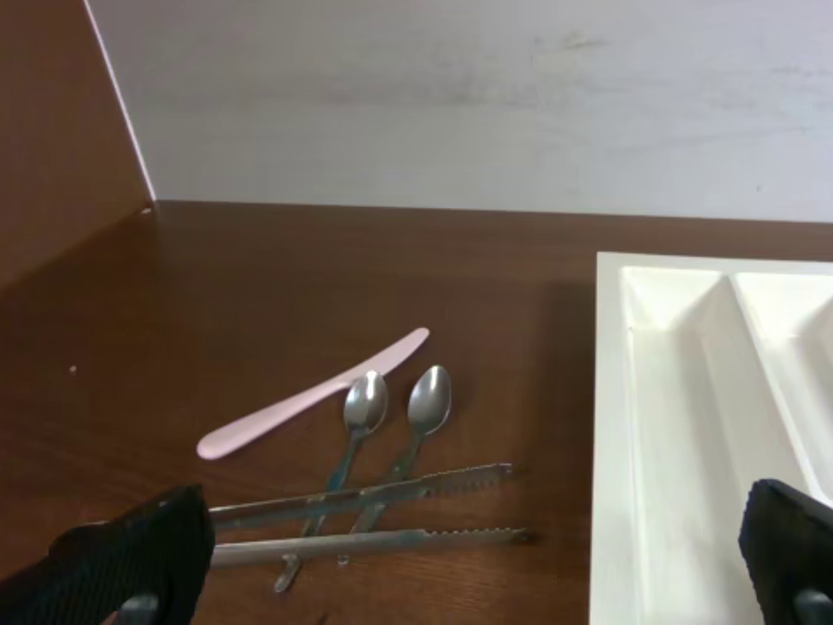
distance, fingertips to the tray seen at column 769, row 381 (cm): 25.8
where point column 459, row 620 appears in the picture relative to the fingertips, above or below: below
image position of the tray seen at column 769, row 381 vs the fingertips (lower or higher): higher
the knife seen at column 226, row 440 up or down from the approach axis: down
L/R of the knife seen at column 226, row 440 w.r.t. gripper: left
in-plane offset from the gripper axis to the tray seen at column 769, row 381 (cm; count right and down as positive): (15.5, 9.3)
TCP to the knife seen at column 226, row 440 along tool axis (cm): 20.4
